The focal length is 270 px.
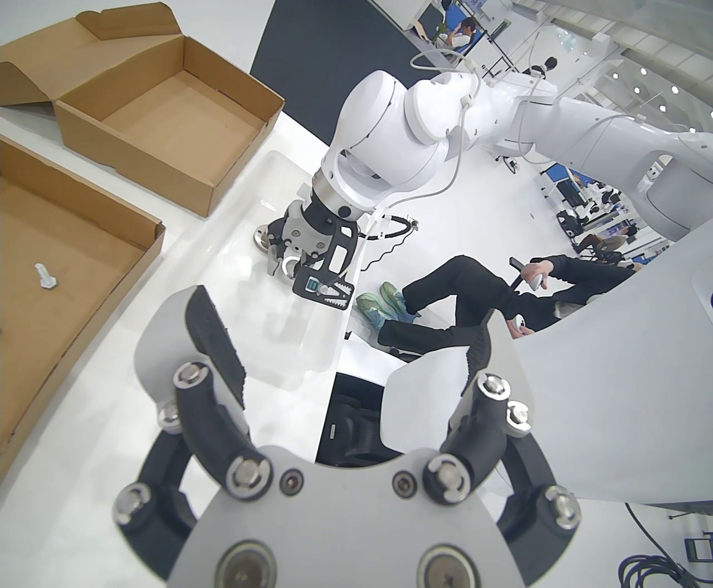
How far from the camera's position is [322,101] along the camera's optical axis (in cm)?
102.1

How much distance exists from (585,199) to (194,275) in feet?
25.909

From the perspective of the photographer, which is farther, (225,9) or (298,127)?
(225,9)

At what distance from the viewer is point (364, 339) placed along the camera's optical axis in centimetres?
140.6

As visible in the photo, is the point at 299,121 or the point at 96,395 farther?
the point at 299,121

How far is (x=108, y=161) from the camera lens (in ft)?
1.120

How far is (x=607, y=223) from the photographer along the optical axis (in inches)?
195.67

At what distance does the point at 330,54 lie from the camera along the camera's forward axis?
898 millimetres

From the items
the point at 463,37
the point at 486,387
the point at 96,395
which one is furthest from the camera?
the point at 463,37

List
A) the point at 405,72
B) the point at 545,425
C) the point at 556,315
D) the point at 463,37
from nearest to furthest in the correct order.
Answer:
the point at 545,425 < the point at 405,72 < the point at 556,315 < the point at 463,37

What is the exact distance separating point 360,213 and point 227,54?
2406 millimetres

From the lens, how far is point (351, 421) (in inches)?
34.02

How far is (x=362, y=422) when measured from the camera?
2.832 feet

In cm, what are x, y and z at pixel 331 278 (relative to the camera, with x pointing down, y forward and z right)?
(-2.2, 30.2, -1.8)

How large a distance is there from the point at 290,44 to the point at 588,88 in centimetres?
739.3

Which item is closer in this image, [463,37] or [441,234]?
[441,234]

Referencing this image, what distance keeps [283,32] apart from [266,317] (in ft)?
3.532

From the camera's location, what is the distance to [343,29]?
2.732 ft

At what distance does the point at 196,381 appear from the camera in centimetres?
7.5

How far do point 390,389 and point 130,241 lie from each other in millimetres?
472

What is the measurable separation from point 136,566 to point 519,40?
8.020m

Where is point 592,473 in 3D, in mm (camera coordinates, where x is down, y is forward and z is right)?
(191, 264, 266)

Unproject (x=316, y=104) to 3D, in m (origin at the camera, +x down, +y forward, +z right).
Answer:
(-0.770, 1.038, -0.123)
